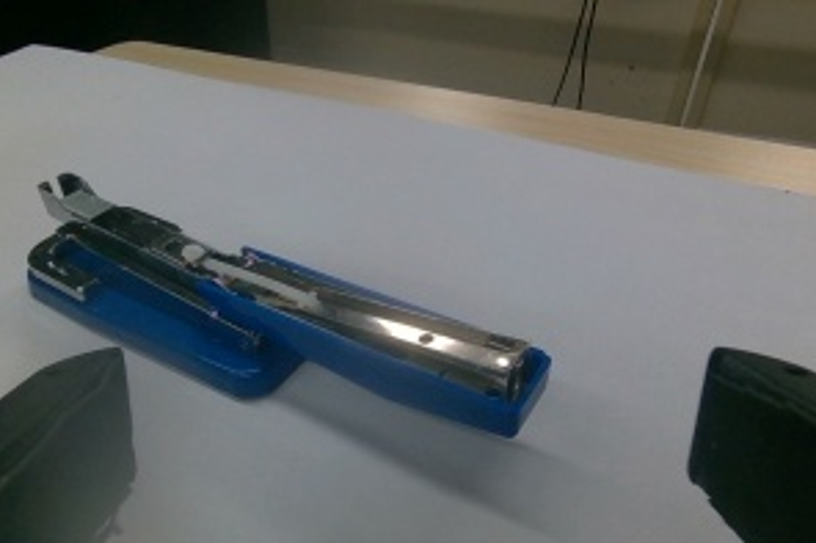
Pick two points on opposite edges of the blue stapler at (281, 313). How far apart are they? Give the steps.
Physical size ≈ 4.7 cm
Edges: (251, 396), (300, 264)
Size in the image = √((300 - 251)² + (396 - 264)²) = 141 px
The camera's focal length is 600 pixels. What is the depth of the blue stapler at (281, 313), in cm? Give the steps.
Depth = focal length × physical size / size in the image = 600 × 4.7 / 141 = 20.0 cm
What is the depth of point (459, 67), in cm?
139.2
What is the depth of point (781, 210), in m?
0.263
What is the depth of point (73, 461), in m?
0.074
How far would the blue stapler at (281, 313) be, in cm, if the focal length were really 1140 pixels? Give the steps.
Depth = focal length × physical size / size in the image = 1140 × 4.7 / 141 = 38.0 cm
